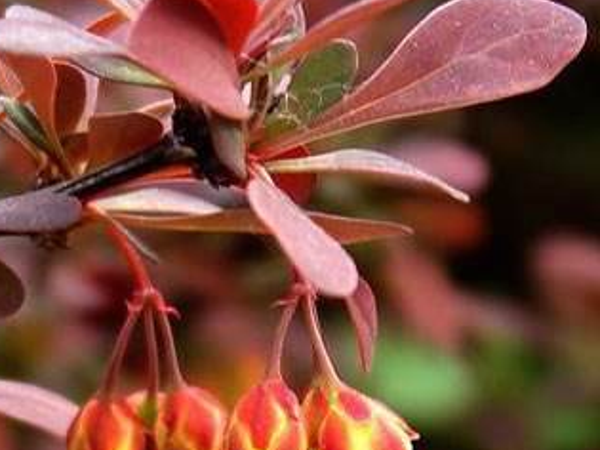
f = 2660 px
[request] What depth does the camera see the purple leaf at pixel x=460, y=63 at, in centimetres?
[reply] The purple leaf at pixel x=460, y=63 is at a depth of 16.4 centimetres.
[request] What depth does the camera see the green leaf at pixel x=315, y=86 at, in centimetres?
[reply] The green leaf at pixel x=315, y=86 is at a depth of 16.7 centimetres.
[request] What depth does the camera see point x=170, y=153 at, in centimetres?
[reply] Point x=170, y=153 is at a depth of 16.0 centimetres.
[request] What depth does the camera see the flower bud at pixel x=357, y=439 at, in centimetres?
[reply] The flower bud at pixel x=357, y=439 is at a depth of 16.4 centimetres.
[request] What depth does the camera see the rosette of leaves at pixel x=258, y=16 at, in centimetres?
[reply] The rosette of leaves at pixel x=258, y=16 is at a depth of 15.6 centimetres.
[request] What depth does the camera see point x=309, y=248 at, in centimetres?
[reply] Point x=309, y=248 is at a depth of 14.8 centimetres.
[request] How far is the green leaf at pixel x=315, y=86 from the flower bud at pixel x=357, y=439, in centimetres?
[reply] A string stretched from the green leaf at pixel x=315, y=86 to the flower bud at pixel x=357, y=439 would measure 2.2 centimetres.
